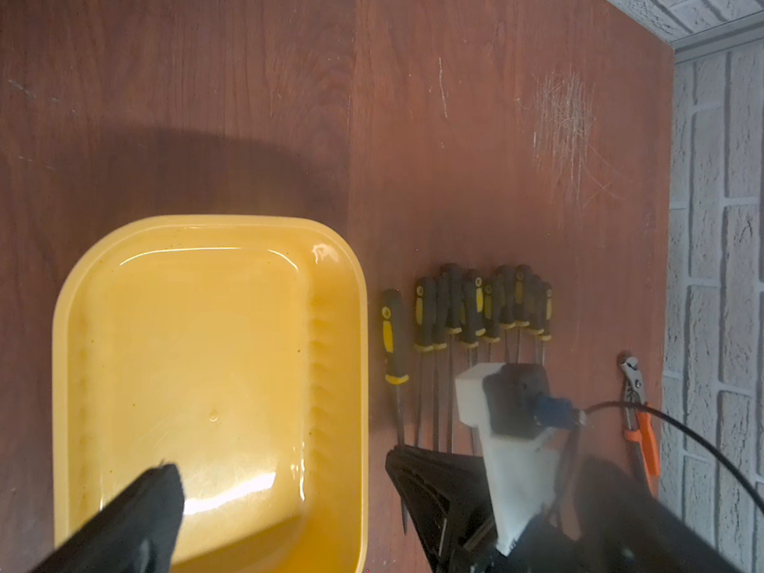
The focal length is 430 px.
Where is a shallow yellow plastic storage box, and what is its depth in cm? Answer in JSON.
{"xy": [212, 313], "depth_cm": 28.5}
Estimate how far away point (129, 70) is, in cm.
26.0
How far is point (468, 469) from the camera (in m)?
0.292
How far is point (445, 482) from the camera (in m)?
0.284
